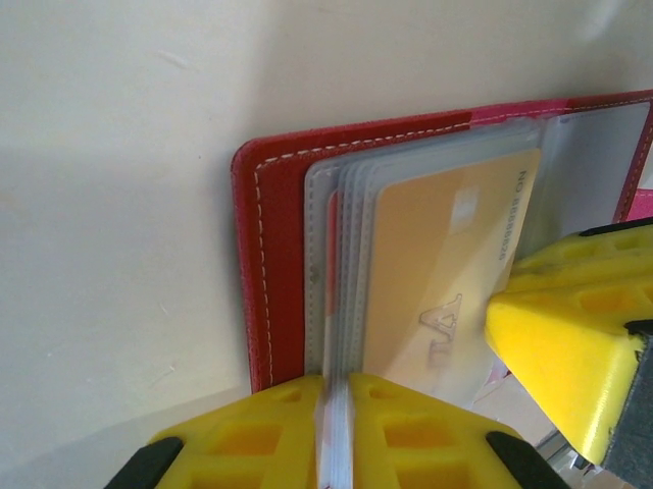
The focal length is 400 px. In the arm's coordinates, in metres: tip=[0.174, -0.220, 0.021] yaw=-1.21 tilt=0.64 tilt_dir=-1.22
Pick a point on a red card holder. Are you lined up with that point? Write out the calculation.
Red card holder: pixel (270, 165)
Spot straight below the gripper: (333, 392)
Offset right in the picture ~ -0.010 m
Offset up in the picture ~ 0.055 m
Picture right, in the arm's axes = (cos(yaw), sin(yaw)) = (cos(-1.21), sin(-1.21)) = (0.353, -0.936)
Picture up, in the arm's axes = (-sin(yaw), cos(yaw)) = (0.936, 0.353)
Move = offset right * picture right + offset up * picture up = -0.010 * (0.353, -0.936) + 0.055 * (0.936, 0.353) = (0.048, 0.029) m
Goal = tip + move = (0.174, -0.220) + (0.048, 0.029) = (0.222, -0.191) m
Distance to move = sqrt(0.048**2 + 0.029**2) = 0.056 m
Lined up (within 0.02 m)? 0.056 >= 0.02, so no
